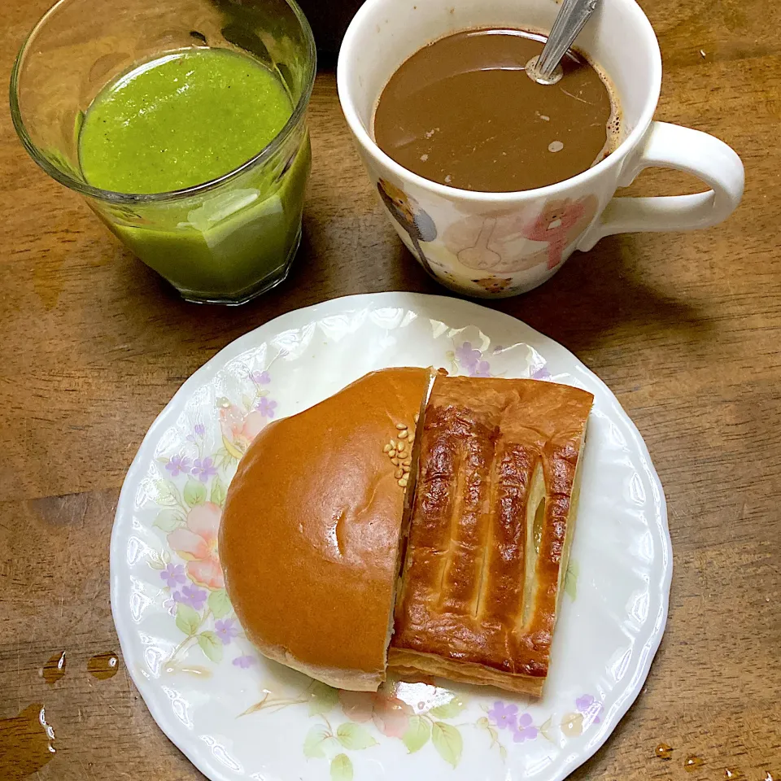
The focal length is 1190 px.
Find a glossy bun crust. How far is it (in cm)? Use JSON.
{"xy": [324, 532], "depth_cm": 31.4}
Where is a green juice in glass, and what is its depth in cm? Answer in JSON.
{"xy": [196, 150], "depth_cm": 35.6}
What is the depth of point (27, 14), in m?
0.432
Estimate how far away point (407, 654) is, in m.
0.322
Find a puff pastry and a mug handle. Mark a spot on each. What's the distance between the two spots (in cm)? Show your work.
Puff pastry: at (488, 530), depth ≈ 32.4 cm
Mug handle: at (674, 207), depth ≈ 34.2 cm
Gap in the image plane ≈ 10.7 cm
Depth gap = 34.2 − 32.4 = 1.8 cm
Distance = √(gap in the image plane² + depth gap²) = √(10.7² + 1.8²) = 10.9 cm
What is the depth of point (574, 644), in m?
0.329
